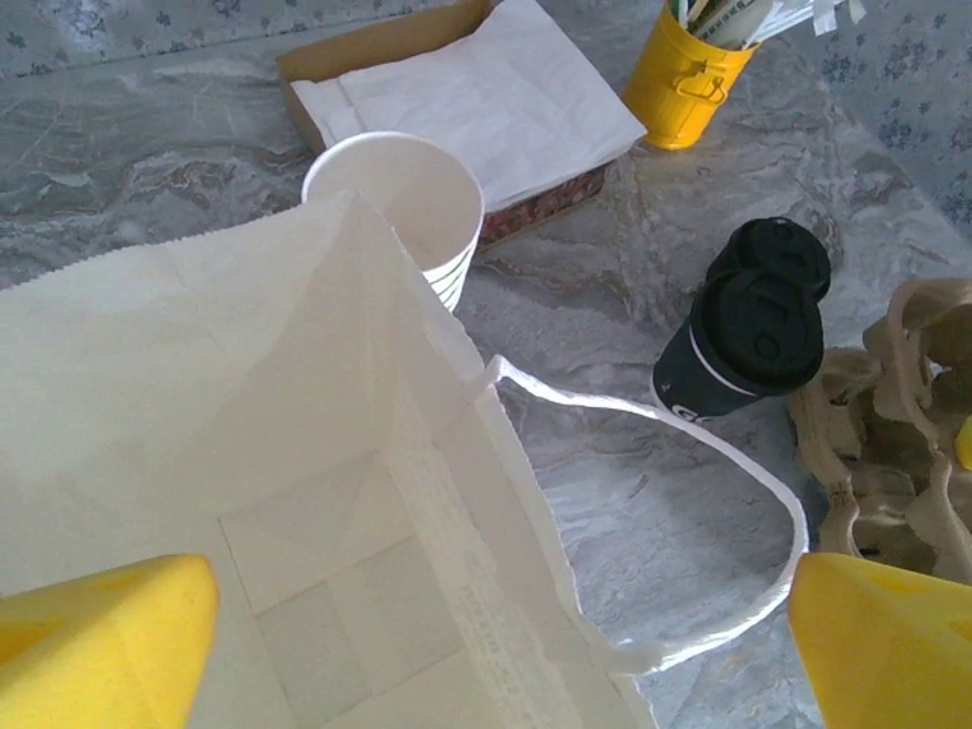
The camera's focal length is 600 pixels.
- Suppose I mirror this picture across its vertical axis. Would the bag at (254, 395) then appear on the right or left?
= right
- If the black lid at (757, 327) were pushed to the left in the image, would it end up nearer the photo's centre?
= yes
